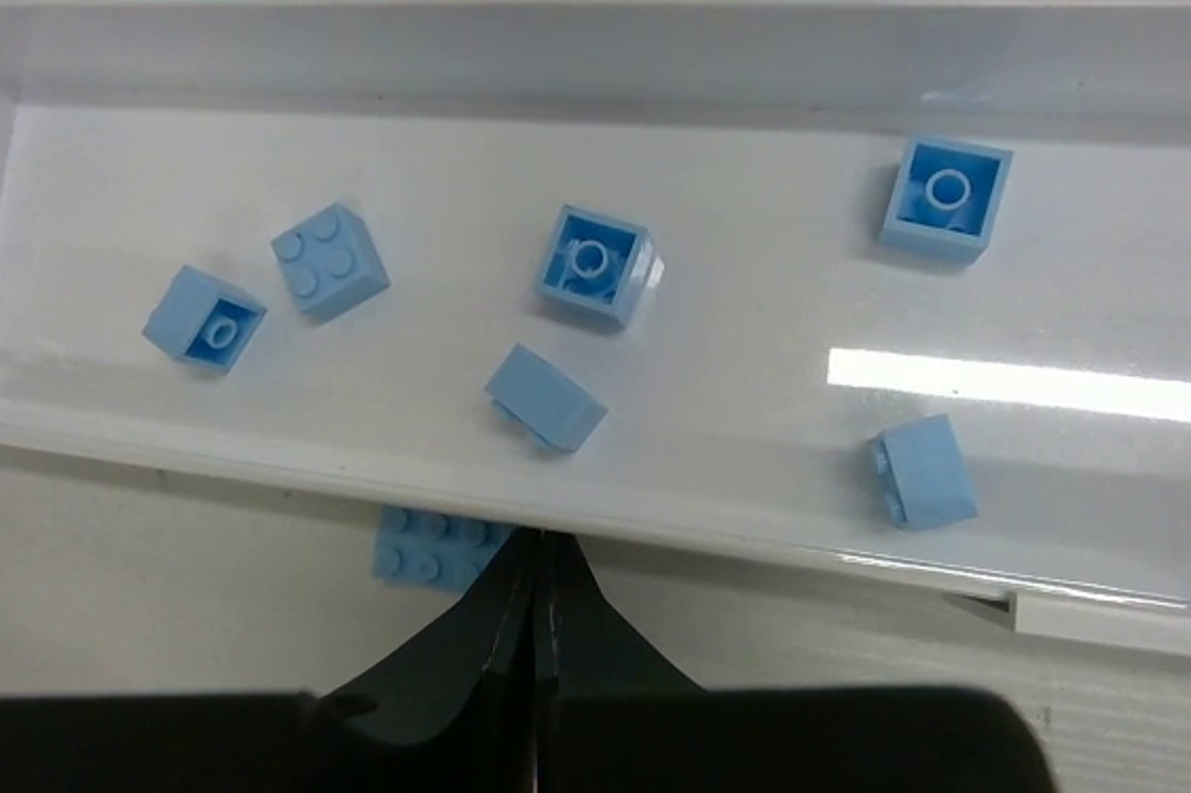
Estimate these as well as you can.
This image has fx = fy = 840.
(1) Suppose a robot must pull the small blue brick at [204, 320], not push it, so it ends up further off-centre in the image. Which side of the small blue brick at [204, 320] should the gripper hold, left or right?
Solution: Left.
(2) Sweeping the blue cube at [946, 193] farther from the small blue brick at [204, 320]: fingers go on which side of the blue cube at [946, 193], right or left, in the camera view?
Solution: Left.
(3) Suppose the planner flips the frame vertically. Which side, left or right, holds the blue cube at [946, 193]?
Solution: Right.
